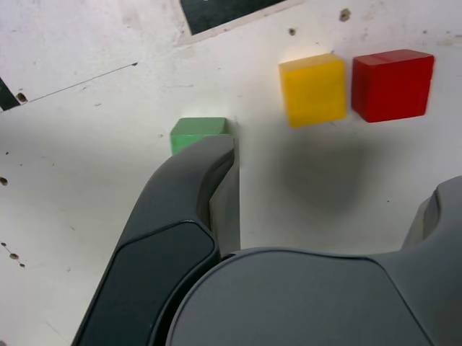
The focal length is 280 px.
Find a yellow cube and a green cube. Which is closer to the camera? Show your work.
Yellow cube: at (312, 81), depth ~ 19.3 cm
Green cube: at (190, 130), depth ~ 22.4 cm
Depths: 19.3 < 22.4
Closer: yellow cube
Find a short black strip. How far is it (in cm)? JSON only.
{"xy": [206, 14], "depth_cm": 20.9}
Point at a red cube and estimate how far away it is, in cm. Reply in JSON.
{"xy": [390, 88], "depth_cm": 19.0}
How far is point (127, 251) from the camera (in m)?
0.071
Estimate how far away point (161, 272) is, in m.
0.066
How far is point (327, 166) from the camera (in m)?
0.266
